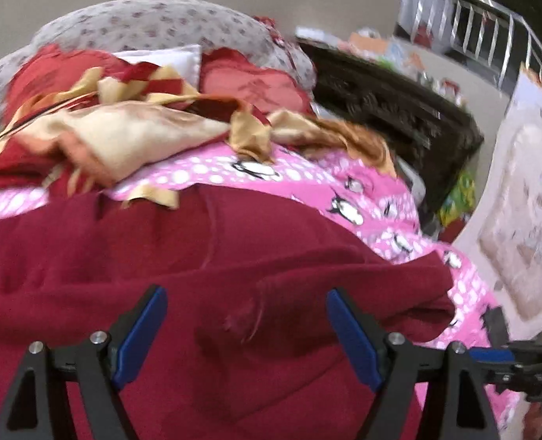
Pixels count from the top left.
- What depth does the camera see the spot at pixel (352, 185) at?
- Estimated at 45.5 centimetres.
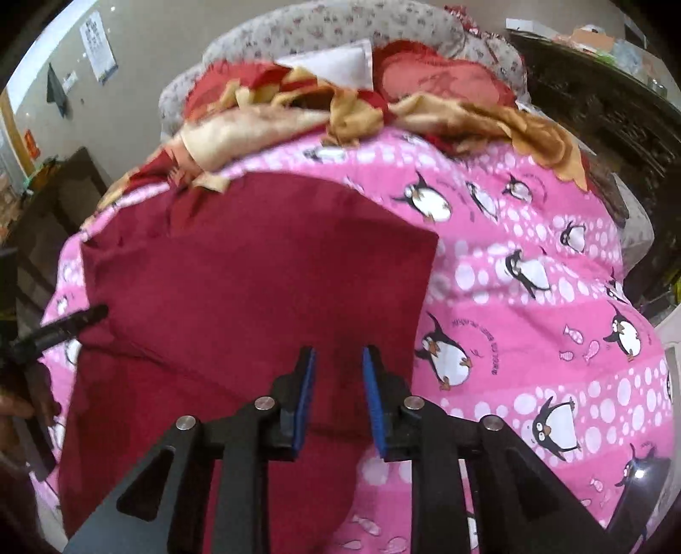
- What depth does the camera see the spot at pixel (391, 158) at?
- Estimated at 23.0 centimetres.
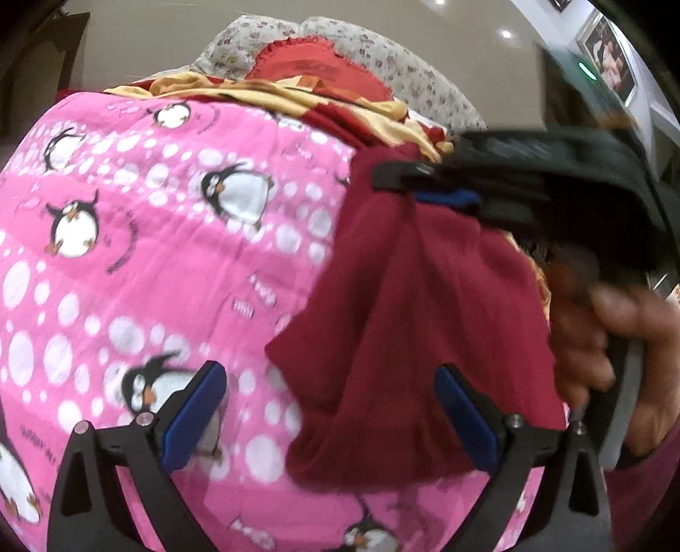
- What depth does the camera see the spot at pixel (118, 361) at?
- Estimated at 8.5 centimetres.
